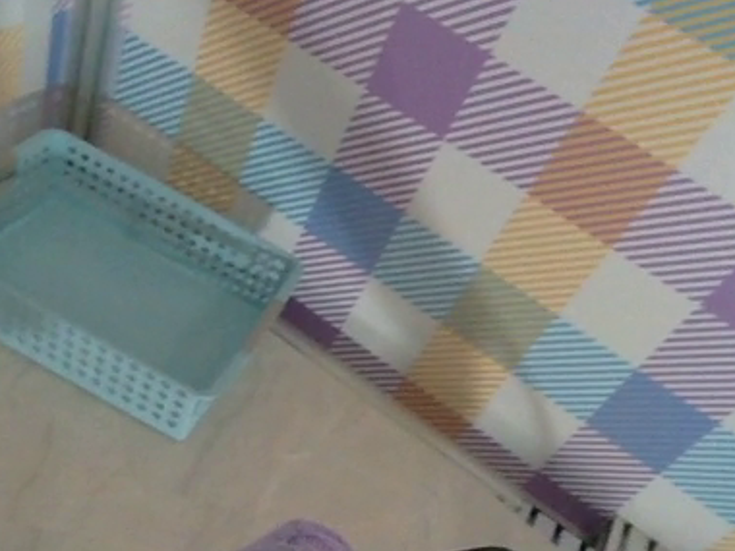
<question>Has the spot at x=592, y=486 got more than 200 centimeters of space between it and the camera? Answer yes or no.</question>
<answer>no</answer>
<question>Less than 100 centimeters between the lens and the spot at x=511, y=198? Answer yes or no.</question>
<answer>yes</answer>
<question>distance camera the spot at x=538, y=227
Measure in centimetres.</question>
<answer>69.1 centimeters</answer>
